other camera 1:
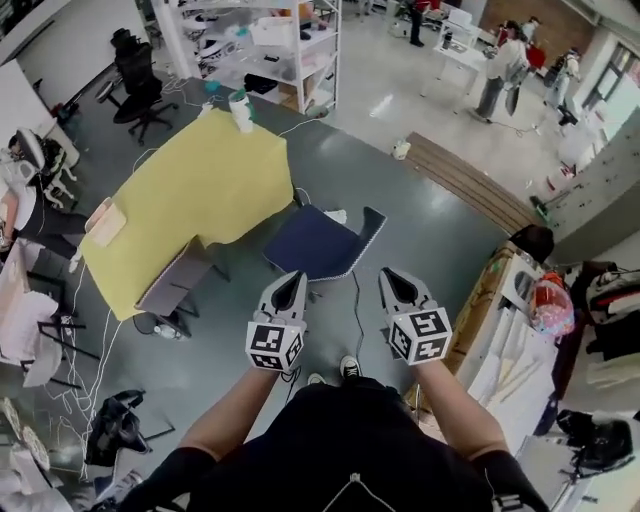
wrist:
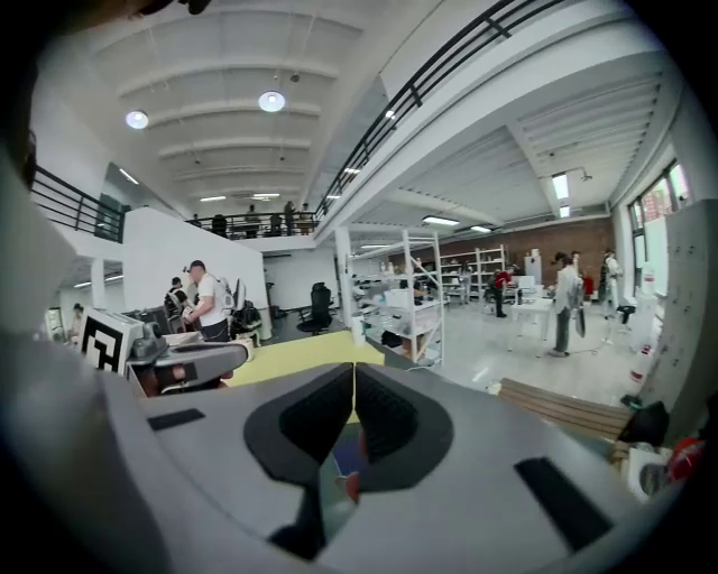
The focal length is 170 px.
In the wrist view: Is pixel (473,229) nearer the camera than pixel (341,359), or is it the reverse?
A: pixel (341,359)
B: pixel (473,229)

A

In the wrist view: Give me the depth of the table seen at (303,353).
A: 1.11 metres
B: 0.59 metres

A

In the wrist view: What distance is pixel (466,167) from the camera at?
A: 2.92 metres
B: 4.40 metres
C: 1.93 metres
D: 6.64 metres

C

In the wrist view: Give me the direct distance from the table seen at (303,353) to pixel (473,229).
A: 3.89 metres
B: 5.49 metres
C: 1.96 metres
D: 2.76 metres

B

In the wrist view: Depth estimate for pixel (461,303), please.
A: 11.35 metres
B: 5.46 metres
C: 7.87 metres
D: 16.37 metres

B

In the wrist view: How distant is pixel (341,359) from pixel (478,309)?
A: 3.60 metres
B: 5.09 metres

B

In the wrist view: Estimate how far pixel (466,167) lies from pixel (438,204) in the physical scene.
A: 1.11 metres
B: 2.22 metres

A

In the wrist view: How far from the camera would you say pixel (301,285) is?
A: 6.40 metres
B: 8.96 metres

A

